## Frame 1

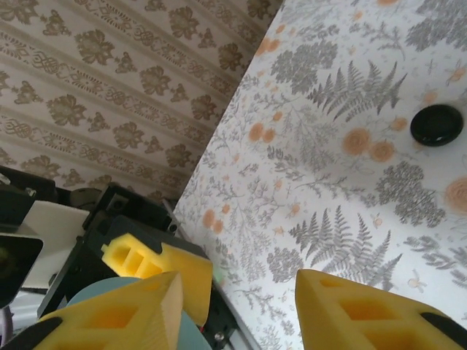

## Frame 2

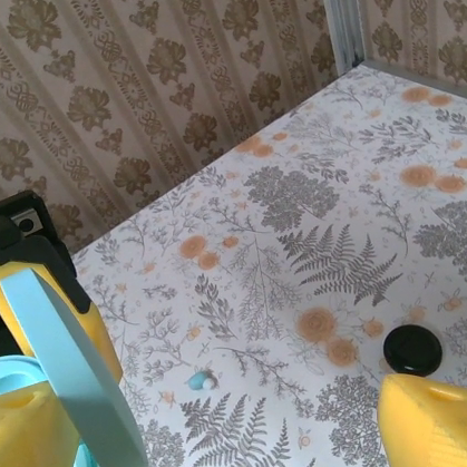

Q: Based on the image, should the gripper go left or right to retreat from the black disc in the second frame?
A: Left
